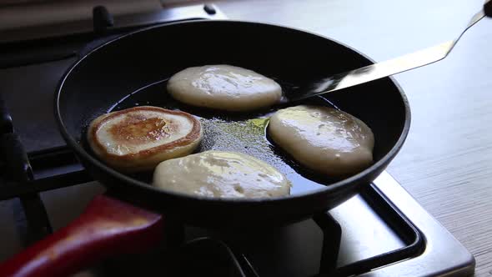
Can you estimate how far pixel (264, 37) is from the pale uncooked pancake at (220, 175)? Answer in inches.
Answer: 9.4
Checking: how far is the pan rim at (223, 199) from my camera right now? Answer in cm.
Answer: 49.9
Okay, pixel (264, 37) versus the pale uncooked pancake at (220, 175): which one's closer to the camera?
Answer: pale uncooked pancake at (220, 175)
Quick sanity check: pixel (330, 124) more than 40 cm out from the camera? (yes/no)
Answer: Yes.
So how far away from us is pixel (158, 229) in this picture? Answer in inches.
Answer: 20.1
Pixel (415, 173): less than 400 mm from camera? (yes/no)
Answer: No.
